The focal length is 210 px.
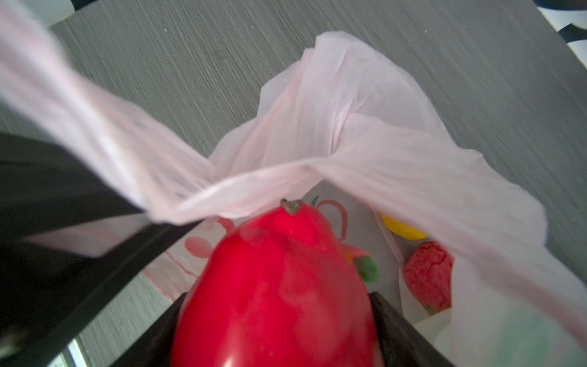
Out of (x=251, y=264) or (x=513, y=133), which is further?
(x=513, y=133)

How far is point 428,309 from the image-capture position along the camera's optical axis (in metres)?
0.223

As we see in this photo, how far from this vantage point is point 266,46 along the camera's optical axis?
27.7cm

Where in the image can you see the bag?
(349,134)

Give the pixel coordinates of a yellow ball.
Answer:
(404,230)

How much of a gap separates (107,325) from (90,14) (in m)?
0.374

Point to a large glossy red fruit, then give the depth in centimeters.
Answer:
(280, 285), 6.7 centimeters

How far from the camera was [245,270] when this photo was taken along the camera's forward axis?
0.070 m

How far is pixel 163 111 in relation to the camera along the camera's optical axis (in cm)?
26.5

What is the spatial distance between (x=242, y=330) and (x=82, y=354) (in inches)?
11.55

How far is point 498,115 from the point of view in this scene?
26.5cm

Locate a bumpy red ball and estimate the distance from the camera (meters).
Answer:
[429,276], 0.209 meters

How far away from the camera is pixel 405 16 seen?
0.928 feet

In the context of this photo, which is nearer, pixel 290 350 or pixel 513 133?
pixel 290 350

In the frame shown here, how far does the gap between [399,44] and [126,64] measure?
36.7 centimetres

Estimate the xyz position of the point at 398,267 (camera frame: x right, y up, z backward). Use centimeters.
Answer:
(13.0, -8.7, -23.3)

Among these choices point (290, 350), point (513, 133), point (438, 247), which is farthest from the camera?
point (513, 133)

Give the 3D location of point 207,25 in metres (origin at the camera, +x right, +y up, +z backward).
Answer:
(-0.105, 0.203, -0.280)

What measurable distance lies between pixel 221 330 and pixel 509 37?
0.455 metres

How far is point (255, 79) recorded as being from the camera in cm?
27.1

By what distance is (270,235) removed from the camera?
79mm
